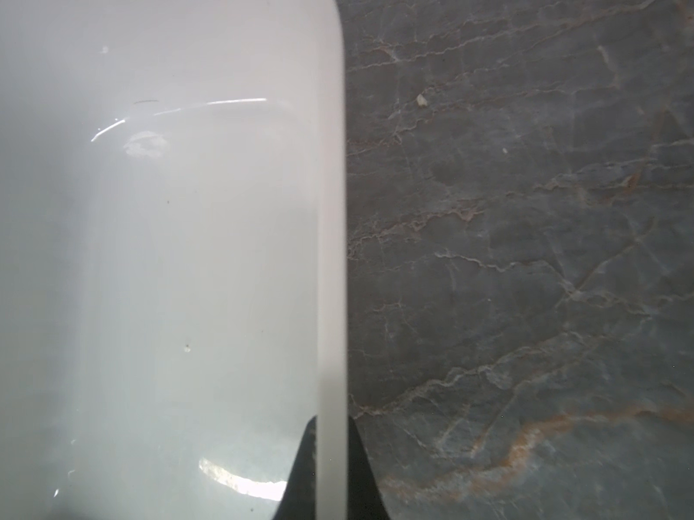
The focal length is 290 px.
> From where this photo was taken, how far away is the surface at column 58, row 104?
12.4 centimetres.
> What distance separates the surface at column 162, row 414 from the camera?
12.9 centimetres.
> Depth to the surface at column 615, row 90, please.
14.7 centimetres.
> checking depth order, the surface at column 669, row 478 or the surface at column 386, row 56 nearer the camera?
The surface at column 669, row 478.
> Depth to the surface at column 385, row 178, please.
15.6 centimetres.
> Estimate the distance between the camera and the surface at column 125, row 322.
13.4 centimetres.
